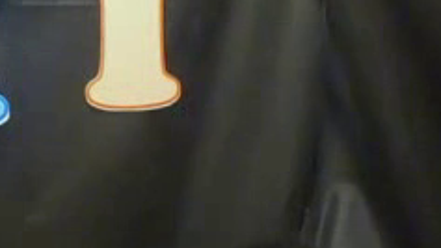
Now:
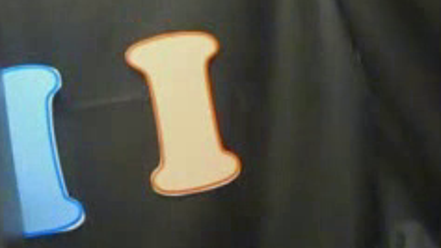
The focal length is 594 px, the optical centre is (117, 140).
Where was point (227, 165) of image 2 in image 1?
[167, 88]
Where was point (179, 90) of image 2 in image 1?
[131, 4]
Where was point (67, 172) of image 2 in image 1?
out of view
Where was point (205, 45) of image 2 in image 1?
out of view
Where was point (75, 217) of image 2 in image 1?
out of view
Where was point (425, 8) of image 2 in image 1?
out of view
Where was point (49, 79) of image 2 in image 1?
out of view
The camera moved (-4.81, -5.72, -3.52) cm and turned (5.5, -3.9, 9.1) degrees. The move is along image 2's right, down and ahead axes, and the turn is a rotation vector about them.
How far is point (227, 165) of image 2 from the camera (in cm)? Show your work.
Match in image 1: (167, 88)
Lens distortion: too large to triangulate
Estimated depth ≈ 97.3 cm
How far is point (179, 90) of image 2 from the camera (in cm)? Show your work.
Match in image 1: (131, 4)
Lens distortion: too large to triangulate
Estimated depth ≈ 95.9 cm
